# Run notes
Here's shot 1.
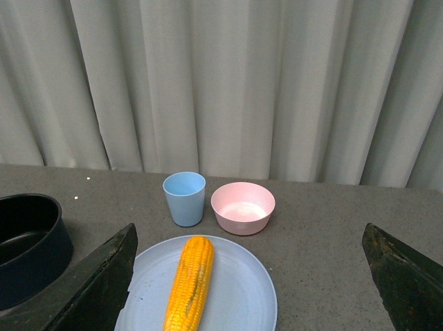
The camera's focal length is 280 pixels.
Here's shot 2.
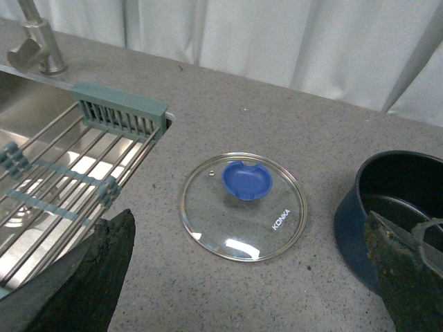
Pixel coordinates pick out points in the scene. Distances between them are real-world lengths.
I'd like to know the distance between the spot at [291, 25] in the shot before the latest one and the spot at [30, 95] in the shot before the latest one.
roughly 60.0 centimeters
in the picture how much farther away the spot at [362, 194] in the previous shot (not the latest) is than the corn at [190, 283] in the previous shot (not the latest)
roughly 25.0 centimeters
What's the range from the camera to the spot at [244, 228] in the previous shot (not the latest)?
roughly 47.7 centimeters
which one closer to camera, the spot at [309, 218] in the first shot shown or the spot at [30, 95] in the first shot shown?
the spot at [309, 218] in the first shot shown
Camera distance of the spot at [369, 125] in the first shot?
roughly 57.0 centimeters
